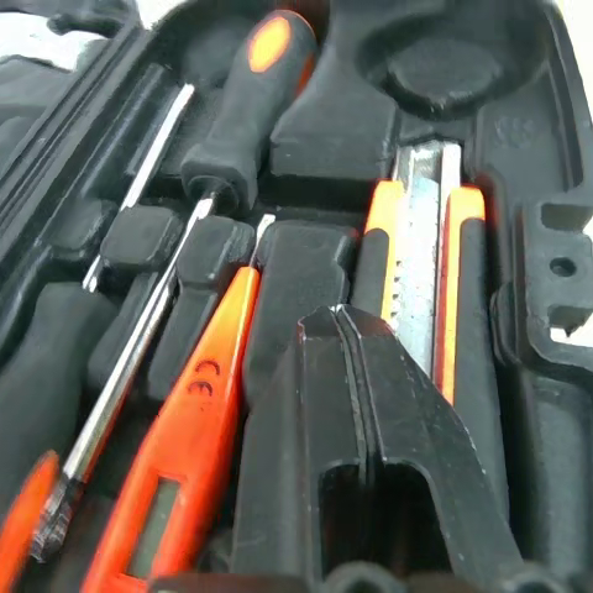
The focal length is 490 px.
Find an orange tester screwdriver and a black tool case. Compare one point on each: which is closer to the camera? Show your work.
Orange tester screwdriver: pixel (177, 481), depth ≈ 9.2 cm
Black tool case: pixel (473, 73), depth ≈ 15.2 cm
Compare the depths: 9.2 < 15.2
Closer to the camera: orange tester screwdriver
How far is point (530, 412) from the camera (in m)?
0.09
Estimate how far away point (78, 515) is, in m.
0.10
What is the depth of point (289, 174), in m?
0.14
